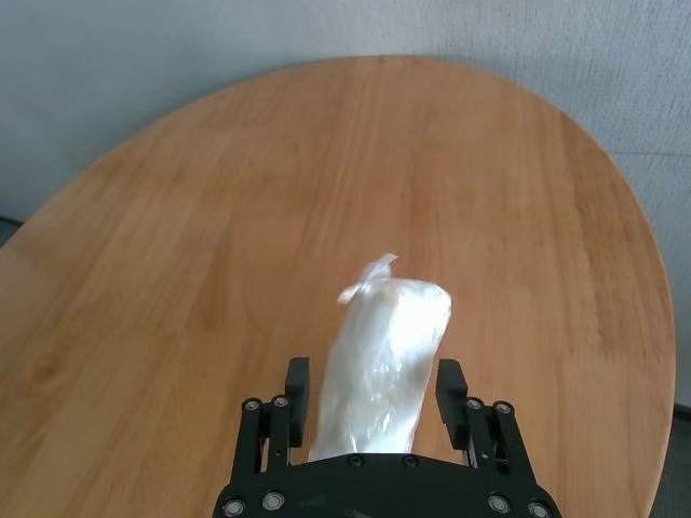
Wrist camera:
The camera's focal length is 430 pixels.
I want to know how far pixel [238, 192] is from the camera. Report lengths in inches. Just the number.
15.5

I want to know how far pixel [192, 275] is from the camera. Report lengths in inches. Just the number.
13.6

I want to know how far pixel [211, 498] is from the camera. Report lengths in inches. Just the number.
9.2

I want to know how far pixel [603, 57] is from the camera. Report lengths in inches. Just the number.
14.8

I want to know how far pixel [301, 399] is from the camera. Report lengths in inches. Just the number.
5.7

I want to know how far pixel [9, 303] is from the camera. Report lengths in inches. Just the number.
15.5

